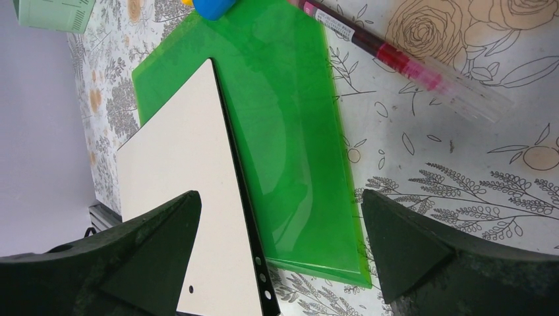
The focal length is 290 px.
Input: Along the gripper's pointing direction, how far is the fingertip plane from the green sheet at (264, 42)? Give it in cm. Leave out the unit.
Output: 12.7
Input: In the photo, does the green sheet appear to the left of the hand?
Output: yep
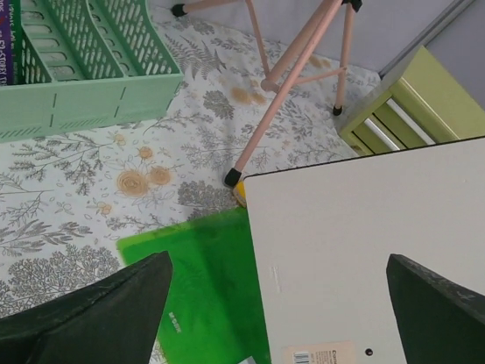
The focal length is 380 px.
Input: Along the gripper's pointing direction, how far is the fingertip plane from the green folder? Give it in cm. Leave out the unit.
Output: 10.2
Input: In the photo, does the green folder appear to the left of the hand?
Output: yep
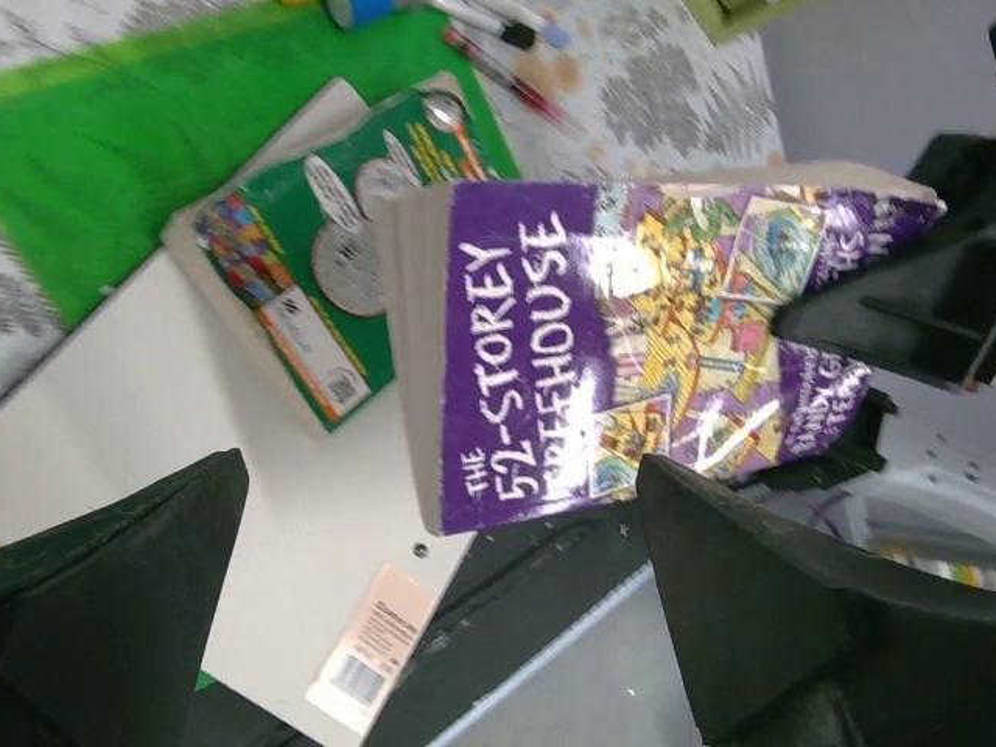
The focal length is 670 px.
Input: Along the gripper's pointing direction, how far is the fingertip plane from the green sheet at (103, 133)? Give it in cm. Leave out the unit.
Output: 22.3
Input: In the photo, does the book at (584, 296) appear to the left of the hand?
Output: nope
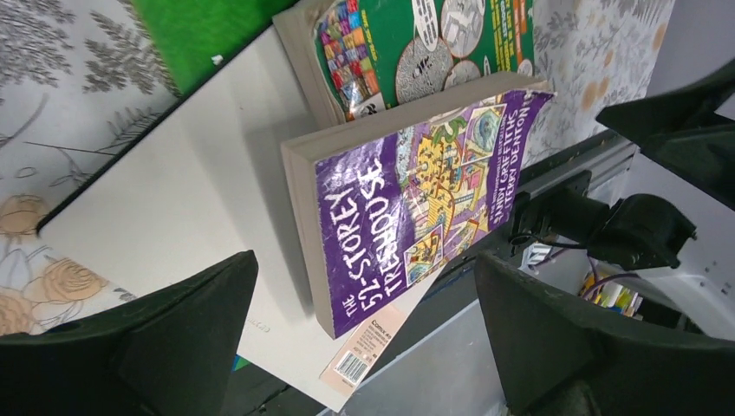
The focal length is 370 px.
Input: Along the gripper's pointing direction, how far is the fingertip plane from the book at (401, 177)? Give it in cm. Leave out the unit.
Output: 7.3
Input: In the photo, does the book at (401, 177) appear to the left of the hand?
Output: nope
